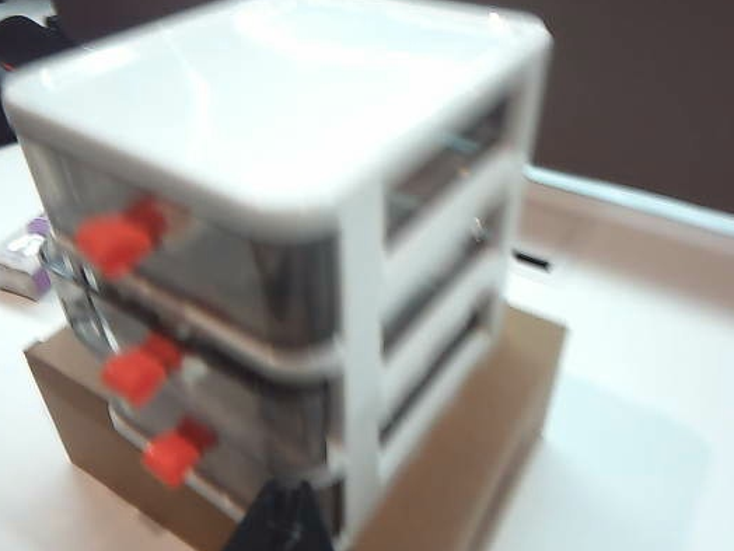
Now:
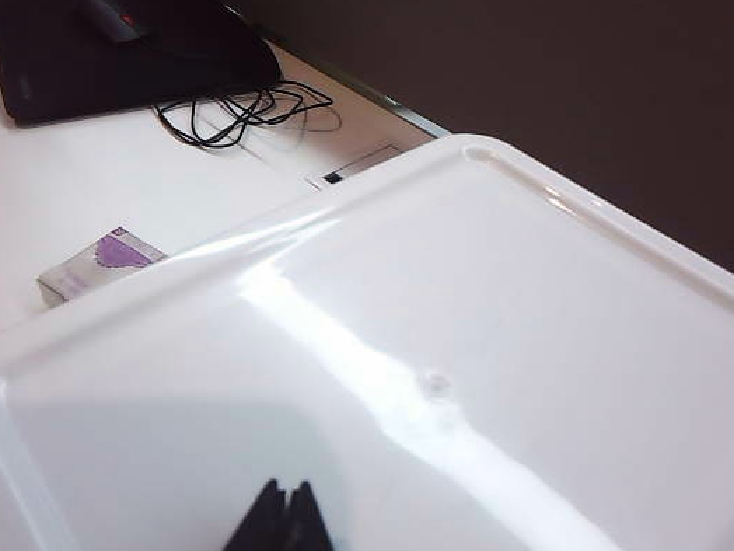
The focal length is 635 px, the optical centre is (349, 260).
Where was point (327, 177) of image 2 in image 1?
hidden
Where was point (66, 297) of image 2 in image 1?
[10, 265]
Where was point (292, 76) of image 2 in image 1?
hidden
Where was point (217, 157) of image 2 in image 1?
hidden
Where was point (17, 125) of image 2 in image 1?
out of view
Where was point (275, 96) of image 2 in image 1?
hidden
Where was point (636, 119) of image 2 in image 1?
hidden
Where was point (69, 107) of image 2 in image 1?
out of view
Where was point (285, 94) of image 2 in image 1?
hidden
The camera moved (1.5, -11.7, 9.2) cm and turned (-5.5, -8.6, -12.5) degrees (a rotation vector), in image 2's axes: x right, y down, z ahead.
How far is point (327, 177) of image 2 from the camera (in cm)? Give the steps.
Same point in image 1: hidden, so can't triangulate
Depth: about 59.1 cm
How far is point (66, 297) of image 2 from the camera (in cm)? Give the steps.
Same point in image 1: (10, 265)
Lens distortion: small
Corrected for the turn = (10, 265) rotated by (5.5, 8.6, 12.5) degrees = (134, 146)
Shift in y = 146 - 297 = -151 px
Pixels from centre = 146 - 260 = -114 px
Depth = (focal length * move down - pixels from centre * move ahead) / shift = (635 * (-11.7) - (-114) * 9.2) / (-151) = (-7429.5 - (-1048.8)) / (-151) = -6380.7 / (-151) = 42.3 cm
